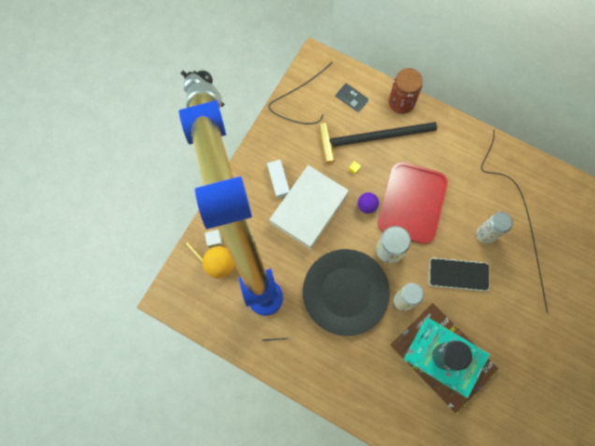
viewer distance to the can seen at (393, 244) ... 1.36 meters
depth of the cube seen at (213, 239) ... 1.45 meters
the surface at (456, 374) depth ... 1.35 meters
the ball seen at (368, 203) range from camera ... 1.44 meters
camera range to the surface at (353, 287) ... 1.44 meters
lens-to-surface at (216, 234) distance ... 1.45 meters
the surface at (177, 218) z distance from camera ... 2.48 meters
